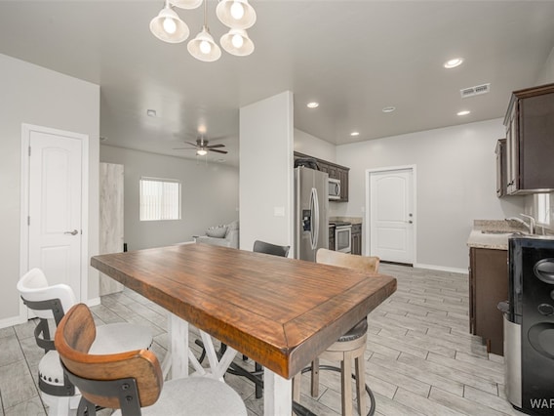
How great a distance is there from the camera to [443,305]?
10.9 ft

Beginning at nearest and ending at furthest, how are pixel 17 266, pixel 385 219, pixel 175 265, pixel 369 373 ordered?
pixel 175 265 → pixel 369 373 → pixel 17 266 → pixel 385 219

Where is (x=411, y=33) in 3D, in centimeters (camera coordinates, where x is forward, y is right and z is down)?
(238, 122, -159)

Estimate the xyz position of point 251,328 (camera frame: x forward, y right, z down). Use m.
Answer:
(0.73, -0.07, 0.34)

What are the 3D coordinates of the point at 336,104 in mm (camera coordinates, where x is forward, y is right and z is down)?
(3963, 897, -1585)

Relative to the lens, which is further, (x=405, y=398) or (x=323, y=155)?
(x=323, y=155)

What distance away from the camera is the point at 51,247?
2.93 meters

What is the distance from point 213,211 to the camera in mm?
9027

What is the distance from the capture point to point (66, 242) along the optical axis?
3043mm

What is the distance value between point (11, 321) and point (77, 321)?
296cm

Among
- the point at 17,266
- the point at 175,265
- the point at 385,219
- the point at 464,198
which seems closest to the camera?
the point at 175,265

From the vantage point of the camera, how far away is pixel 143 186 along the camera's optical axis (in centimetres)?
717

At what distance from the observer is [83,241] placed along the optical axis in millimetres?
3153

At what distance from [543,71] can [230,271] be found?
3.99 metres

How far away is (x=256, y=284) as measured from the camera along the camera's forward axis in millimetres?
1161

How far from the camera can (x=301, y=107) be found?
4.10m

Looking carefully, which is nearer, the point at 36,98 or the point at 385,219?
the point at 36,98

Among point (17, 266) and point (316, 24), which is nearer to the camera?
point (316, 24)

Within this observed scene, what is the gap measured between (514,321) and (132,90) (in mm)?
4579

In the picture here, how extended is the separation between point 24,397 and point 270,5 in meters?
3.27

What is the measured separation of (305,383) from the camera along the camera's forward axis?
1.88 meters

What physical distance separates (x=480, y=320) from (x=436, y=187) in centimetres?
353

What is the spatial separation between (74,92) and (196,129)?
2.35 m
